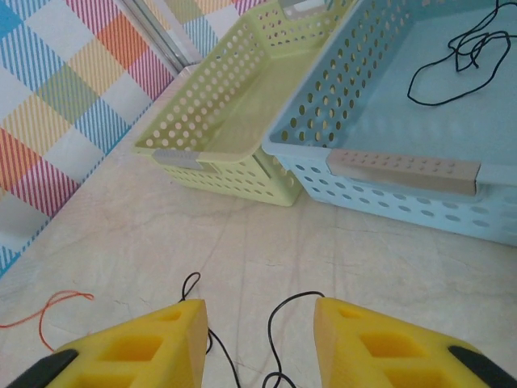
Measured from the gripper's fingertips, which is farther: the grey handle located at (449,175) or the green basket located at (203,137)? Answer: the green basket
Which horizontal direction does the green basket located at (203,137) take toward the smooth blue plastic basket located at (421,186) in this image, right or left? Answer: right
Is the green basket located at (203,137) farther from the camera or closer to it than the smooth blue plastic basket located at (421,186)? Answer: farther
